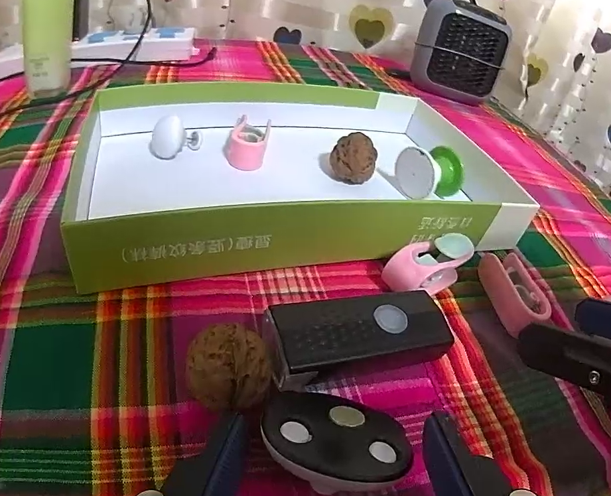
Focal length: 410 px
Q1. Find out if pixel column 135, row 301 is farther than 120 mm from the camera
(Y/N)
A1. Y

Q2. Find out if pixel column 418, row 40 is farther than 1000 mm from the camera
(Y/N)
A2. N

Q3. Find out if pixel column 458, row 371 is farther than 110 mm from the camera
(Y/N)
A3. Y

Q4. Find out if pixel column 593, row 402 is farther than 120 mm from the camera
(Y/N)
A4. Y

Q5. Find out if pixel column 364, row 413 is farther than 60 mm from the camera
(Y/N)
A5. Y

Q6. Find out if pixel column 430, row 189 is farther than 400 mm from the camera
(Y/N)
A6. N

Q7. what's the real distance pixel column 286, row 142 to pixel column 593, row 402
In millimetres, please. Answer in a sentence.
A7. It's about 241 mm.

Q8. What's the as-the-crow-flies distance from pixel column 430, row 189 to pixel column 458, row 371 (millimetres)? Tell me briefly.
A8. Straight line: 118 mm.

